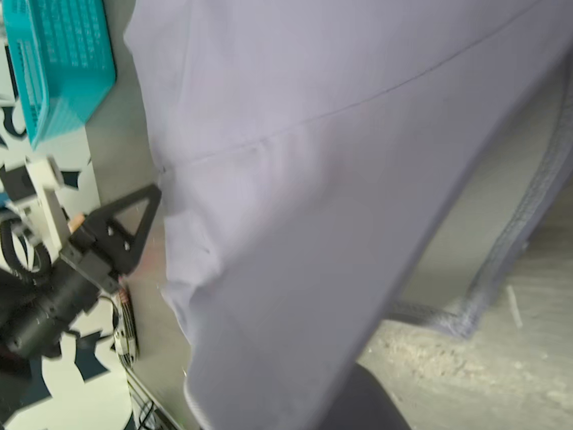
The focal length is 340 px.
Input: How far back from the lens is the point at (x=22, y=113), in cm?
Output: About 65.3 centimeters.
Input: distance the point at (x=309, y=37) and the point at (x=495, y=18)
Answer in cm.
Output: About 8.6 centimeters.
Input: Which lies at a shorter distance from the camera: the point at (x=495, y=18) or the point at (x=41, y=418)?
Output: The point at (x=495, y=18).
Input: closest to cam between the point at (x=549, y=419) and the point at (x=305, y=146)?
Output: The point at (x=549, y=419).
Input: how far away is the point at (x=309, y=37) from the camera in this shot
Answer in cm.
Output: About 19.2 centimeters.
